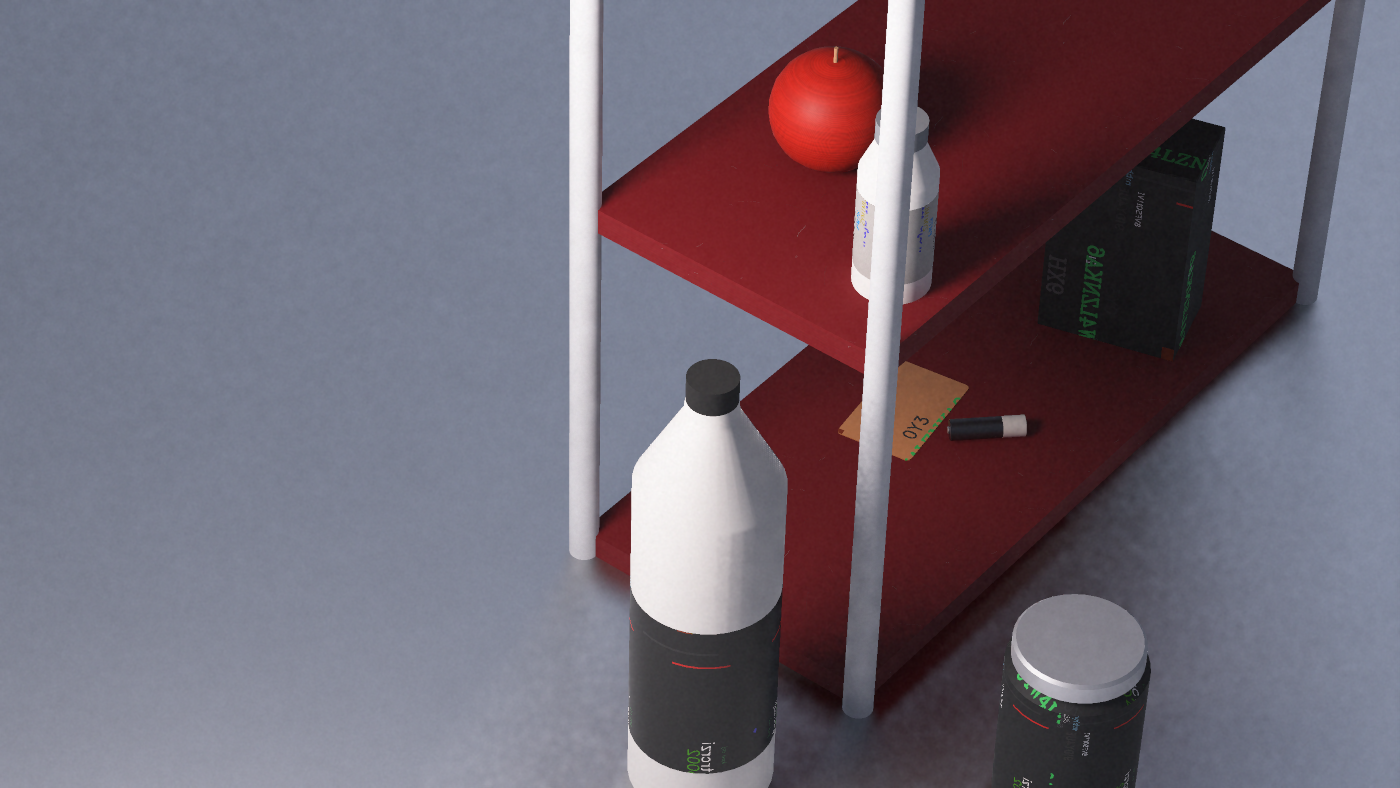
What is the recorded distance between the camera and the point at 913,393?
2645 millimetres

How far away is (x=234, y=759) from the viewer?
2409mm

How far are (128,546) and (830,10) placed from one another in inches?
29.48

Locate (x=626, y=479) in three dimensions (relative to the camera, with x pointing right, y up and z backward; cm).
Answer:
(-4.8, -5.5, -260.3)

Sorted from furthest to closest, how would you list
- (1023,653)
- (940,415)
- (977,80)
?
(940,415), (977,80), (1023,653)

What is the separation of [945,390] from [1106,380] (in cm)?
10.8

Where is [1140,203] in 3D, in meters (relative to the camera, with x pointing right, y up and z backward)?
(0.286, 0.124, -2.603)

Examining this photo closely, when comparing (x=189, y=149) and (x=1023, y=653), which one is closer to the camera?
(x=1023, y=653)

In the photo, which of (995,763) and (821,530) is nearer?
(995,763)

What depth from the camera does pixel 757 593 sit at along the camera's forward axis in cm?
227.1

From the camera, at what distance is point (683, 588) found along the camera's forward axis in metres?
2.257

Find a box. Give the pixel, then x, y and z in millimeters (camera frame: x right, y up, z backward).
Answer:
(1139, 250), at (288, 94, -2627)

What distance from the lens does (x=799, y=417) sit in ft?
8.614

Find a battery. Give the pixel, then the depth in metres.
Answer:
(987,427), 2.604 metres

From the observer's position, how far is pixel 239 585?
2.521 m

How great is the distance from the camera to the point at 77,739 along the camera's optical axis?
2.419 m

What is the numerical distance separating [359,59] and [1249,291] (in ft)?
2.227

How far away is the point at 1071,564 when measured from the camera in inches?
100.49

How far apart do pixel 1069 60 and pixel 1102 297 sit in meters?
0.234
